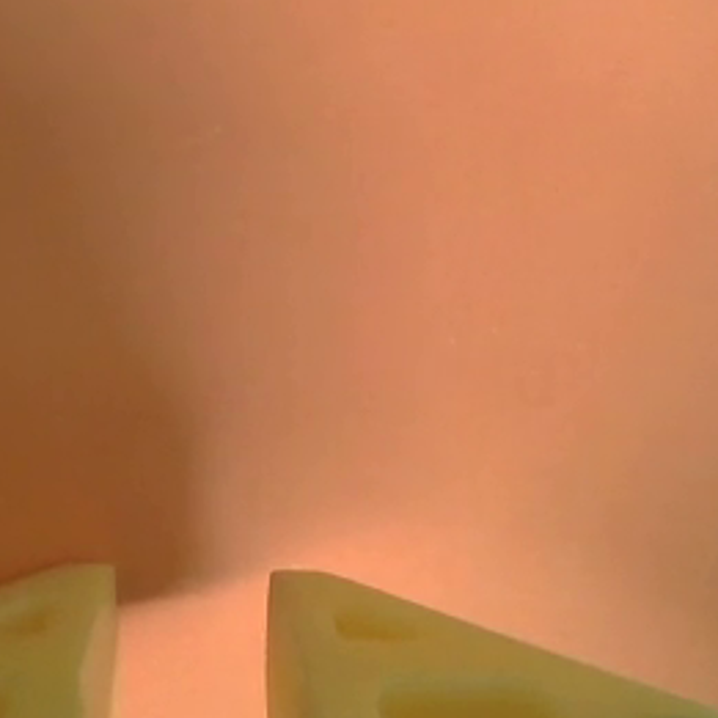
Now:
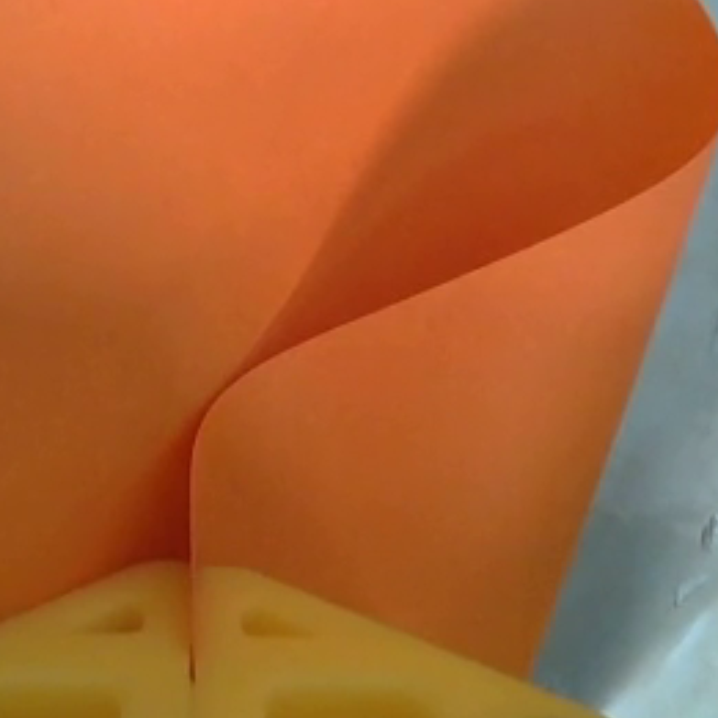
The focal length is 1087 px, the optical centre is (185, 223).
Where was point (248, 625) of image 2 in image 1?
on the gripper
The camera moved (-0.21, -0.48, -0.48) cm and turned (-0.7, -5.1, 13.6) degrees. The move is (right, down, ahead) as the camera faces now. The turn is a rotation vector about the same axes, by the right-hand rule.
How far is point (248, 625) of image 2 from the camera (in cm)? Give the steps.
Match in image 1: it moves with the camera, so can't triangulate
Estimated depth ≈ 7.9 cm
